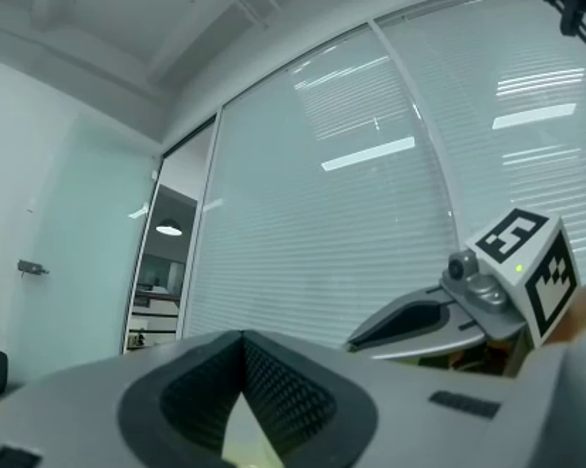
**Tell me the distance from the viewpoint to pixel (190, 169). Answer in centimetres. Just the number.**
221.0

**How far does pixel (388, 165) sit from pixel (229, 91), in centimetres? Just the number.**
134.4

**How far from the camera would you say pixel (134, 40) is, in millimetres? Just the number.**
1394

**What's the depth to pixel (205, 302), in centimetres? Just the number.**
90.6

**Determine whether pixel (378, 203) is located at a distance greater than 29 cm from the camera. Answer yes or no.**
Yes

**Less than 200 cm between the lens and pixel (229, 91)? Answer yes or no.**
Yes

